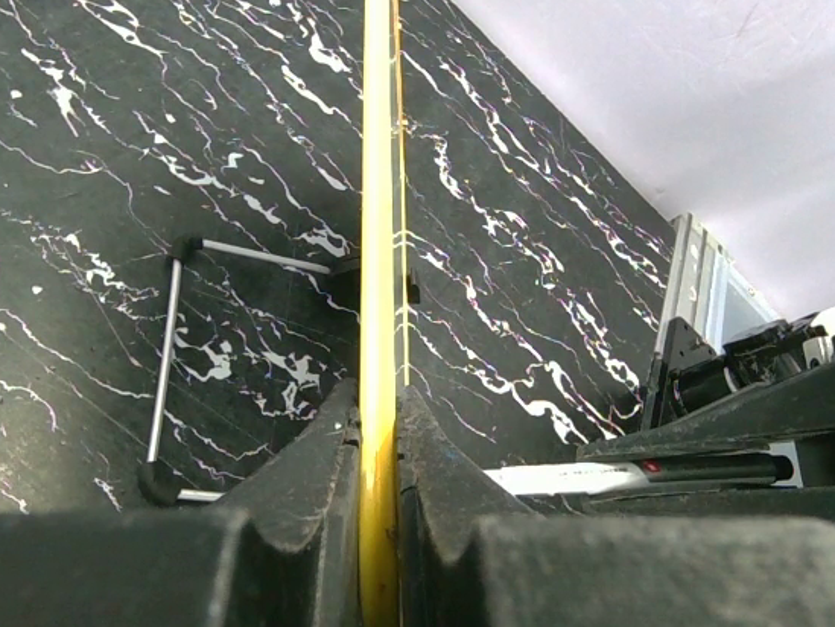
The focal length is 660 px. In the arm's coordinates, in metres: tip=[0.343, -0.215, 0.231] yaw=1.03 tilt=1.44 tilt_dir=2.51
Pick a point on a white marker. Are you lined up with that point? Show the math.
White marker: at (607, 477)
Going straight down, the gripper lands at: (119, 552)
Offset right in the image ≈ 0.104 m
Offset up in the image ≈ 0.004 m
Image right, in the arm's axes = (cos(yaw), sin(yaw)) = (cos(1.03), sin(1.03)) = (0.515, 0.857)
Image up, in the arm's axes = (-sin(yaw), cos(yaw)) = (-0.857, 0.515)
Move = offset right · image right + offset up · image up = 0.104 · (0.515, 0.857) + 0.004 · (-0.857, 0.515) = (0.050, 0.091) m
Target = tip + move = (0.343, -0.215) + (0.050, 0.091) = (0.393, -0.124) m
Length of the move = √(0.050² + 0.091²) = 0.104 m
Lined up (within 0.02 m)? 0.104 ≥ 0.02, so no
